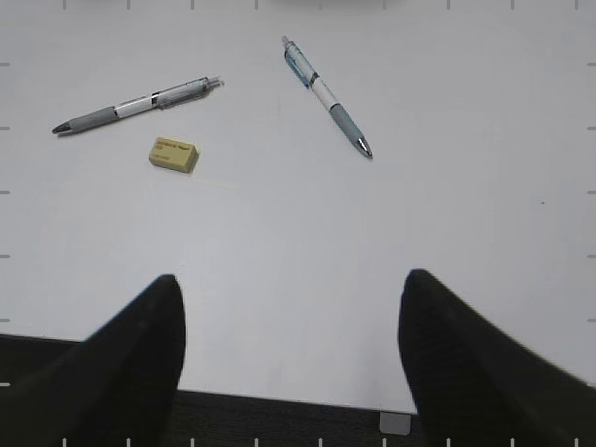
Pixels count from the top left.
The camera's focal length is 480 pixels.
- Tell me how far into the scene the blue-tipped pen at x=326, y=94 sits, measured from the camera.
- The depth is 15.9 in.
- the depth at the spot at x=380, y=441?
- Estimated at 40.2 in.
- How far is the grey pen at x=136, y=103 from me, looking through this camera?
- Around 15.9 in.
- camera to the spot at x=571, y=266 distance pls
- The camera is 13.7 in from the spot at x=571, y=266.
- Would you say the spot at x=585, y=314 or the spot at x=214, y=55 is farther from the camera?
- The spot at x=214, y=55 is deeper.
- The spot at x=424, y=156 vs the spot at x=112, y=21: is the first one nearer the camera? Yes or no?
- yes
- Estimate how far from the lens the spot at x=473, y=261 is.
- Around 13.8 in.
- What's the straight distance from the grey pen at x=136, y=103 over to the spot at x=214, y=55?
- That's roughly 3.4 in.
